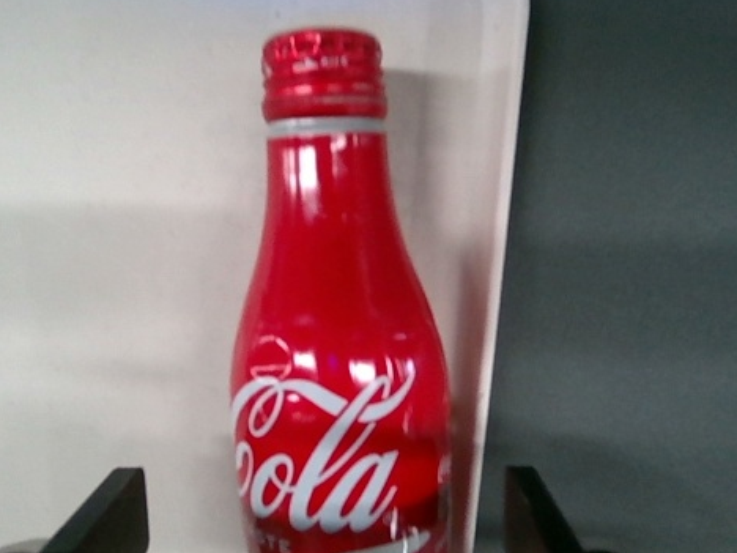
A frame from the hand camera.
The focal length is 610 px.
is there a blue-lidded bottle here No
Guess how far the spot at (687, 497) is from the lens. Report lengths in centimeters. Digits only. 18.7
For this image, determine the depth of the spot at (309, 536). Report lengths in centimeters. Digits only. 13.9
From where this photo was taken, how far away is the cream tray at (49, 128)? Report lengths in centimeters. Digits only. 17.8
